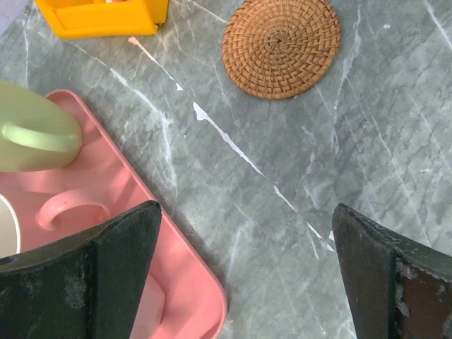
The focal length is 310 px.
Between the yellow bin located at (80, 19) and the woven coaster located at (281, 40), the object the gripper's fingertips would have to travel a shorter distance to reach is the woven coaster.
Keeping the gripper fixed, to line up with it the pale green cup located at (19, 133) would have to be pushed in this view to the right.
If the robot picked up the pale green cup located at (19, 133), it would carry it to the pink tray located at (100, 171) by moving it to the right in the frame.
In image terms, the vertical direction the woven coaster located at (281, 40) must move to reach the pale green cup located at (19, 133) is down.
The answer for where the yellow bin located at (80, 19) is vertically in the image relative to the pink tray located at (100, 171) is up.
